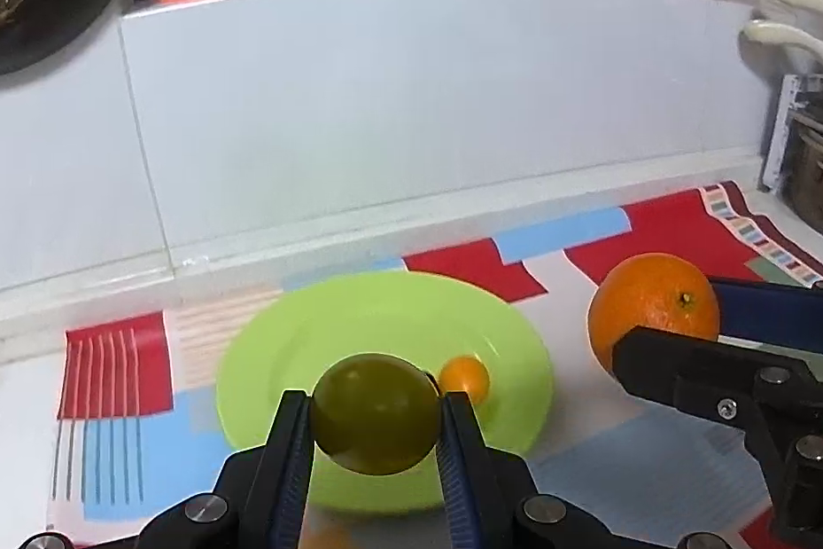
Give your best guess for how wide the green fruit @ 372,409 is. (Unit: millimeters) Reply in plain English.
I'd put it at 28 mm.
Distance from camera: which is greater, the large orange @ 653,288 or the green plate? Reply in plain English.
I think the green plate.
